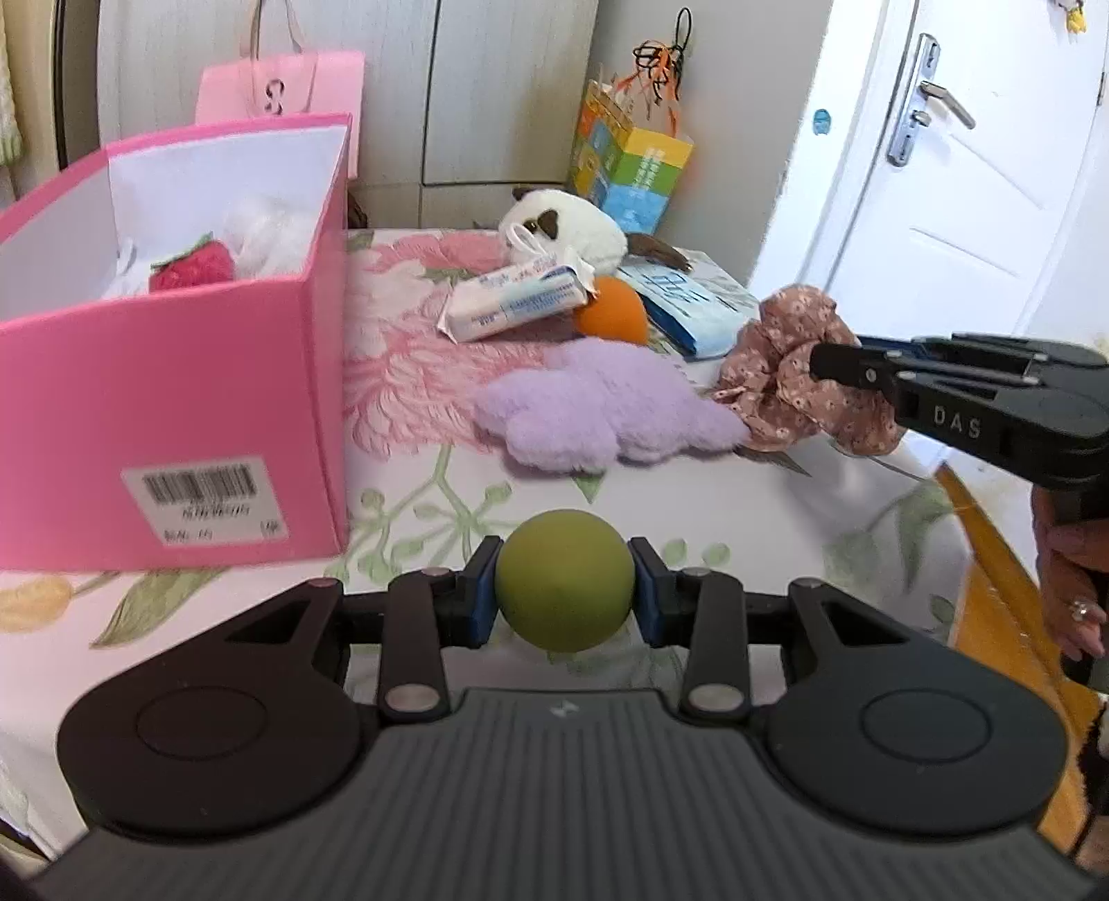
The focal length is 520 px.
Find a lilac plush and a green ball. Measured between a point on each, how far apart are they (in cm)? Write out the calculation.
Lilac plush: at (606, 402), depth ≈ 22.1 cm
Green ball: at (563, 567), depth ≈ 11.1 cm
Difference in the image plane ≈ 4.6 cm
Depth difference = 22.1 - 11.1 = 11.0 cm
Straight-line distance = sqrt(difference in the image plane^2 + depth difference^2) = sqrt(4.6^2 + 11.0^2) = 11.9 cm
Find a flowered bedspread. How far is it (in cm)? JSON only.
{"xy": [872, 527], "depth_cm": 23.4}
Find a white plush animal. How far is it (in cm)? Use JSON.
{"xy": [560, 220], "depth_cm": 30.5}
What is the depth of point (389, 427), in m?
0.23
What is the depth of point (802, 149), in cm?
53.2
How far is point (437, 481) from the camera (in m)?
0.21
